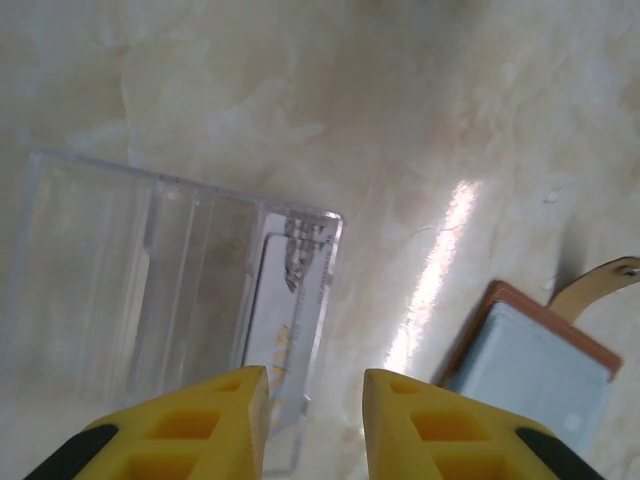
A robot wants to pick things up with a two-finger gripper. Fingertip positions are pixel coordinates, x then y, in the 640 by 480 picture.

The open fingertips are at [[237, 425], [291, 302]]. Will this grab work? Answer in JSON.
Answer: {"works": false, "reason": "finger_hits_object"}

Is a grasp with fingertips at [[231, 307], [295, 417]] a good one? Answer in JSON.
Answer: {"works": false, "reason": "finger_hits_object"}

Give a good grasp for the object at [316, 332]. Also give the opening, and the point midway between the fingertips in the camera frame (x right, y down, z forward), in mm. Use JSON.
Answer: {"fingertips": [[232, 358], [302, 197]], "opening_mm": 77, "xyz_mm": [-20, 15, 172]}

